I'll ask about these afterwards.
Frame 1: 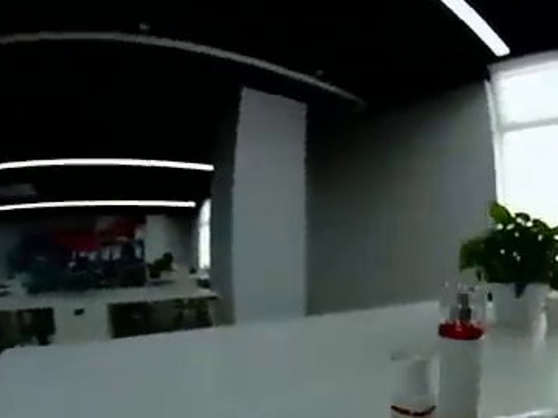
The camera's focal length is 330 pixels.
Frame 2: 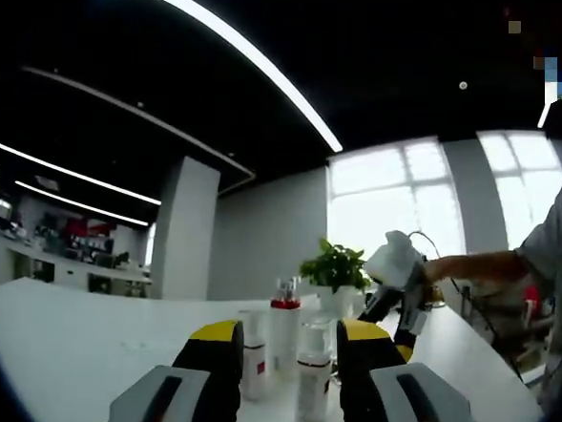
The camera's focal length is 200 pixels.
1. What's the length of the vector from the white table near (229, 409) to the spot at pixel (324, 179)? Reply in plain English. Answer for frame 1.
Estimated: 3.62 metres.
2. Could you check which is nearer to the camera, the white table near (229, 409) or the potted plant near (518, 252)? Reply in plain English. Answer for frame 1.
The white table, it seems.
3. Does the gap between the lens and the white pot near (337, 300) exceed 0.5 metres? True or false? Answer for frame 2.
true
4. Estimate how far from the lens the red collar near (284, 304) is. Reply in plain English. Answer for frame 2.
Somewhere near 0.27 metres.
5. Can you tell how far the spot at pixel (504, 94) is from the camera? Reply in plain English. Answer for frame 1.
The depth is 2.15 metres.
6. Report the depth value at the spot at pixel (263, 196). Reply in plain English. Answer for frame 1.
Estimated at 2.96 metres.
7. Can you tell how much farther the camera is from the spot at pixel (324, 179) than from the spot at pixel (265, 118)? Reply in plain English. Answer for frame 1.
Something like 0.86 metres.
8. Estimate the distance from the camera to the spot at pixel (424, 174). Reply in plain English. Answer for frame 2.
The camera is 2.06 metres from the spot at pixel (424, 174).
